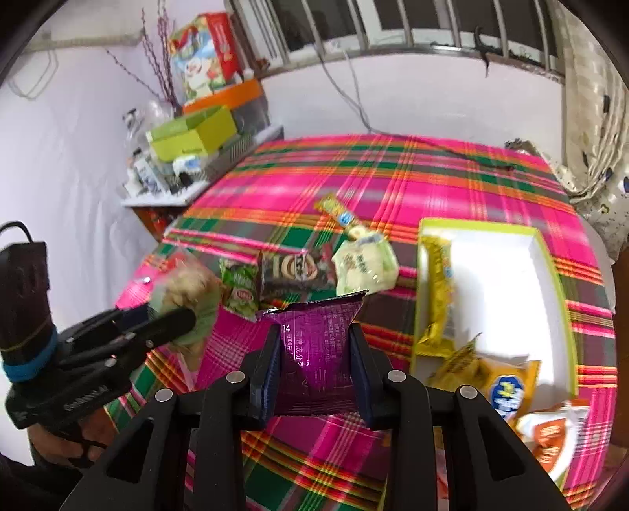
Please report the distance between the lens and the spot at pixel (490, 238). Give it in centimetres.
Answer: Around 21.6cm.
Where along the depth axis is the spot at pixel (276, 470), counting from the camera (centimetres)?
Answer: Its depth is about 14.7cm.
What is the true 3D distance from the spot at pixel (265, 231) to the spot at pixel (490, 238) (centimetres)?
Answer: About 30.1cm, straight-line.
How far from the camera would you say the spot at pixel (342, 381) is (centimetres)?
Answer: I'd estimate 10.2cm.
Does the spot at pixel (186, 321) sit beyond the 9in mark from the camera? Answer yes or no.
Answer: No
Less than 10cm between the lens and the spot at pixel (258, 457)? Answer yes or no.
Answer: No
